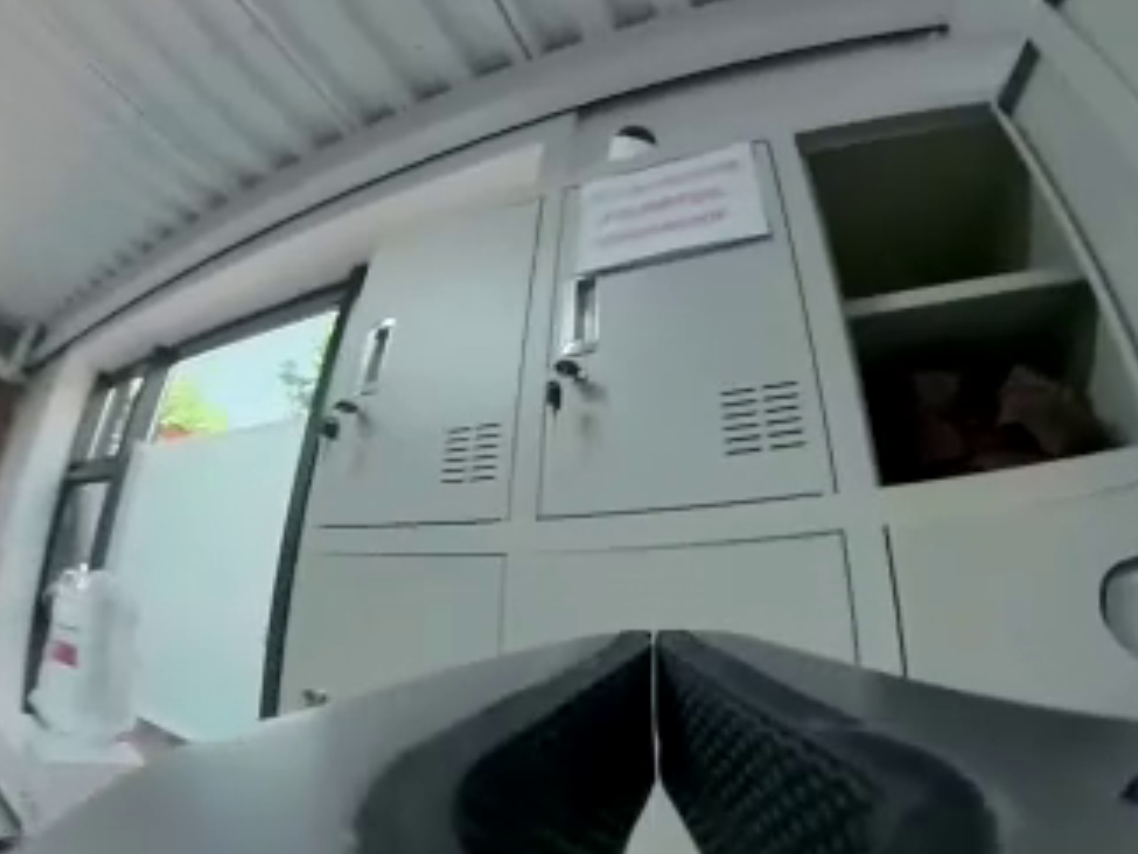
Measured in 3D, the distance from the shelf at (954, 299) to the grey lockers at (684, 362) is 28 centimeters.
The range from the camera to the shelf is 49 centimeters.
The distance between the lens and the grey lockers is 49 centimeters.
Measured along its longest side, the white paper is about 21 centimeters.
